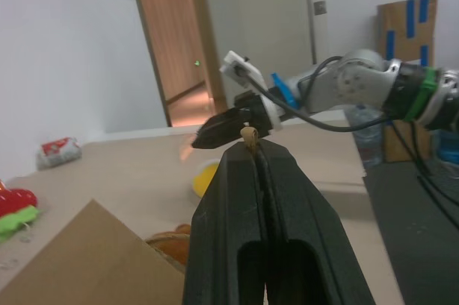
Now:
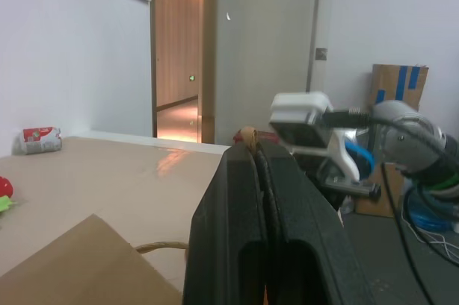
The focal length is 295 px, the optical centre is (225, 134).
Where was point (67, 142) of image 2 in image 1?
[86, 149]
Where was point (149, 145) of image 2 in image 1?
[165, 135]
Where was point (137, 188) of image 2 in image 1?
[157, 177]
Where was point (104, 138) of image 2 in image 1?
[119, 138]
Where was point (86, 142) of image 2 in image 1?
[103, 145]
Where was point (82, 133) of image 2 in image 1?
[98, 138]
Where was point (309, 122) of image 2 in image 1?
moved
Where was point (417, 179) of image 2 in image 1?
moved
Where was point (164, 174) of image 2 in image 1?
[181, 159]
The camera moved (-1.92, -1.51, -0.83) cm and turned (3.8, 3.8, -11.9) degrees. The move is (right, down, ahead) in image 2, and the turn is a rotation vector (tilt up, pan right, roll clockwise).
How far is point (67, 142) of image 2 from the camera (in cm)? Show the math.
Same point in image 1: (86, 149)
Lens distortion: small
With the camera's turn undone = (86, 149) rotated by (-3.8, -3.8, 11.9) degrees = (59, 137)
Shift in x = 59 - 67 = -8 px, too small to triangulate
Estimated depth ~ 84.5 cm
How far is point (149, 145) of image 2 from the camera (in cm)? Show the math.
Same point in image 1: (165, 135)
Lens distortion: small
With the camera's turn undone = (165, 135) rotated by (-3.8, -3.8, 11.9) degrees = (143, 140)
Shift in x = 143 - 149 = -6 px, too small to triangulate
Estimated depth ~ 86.2 cm
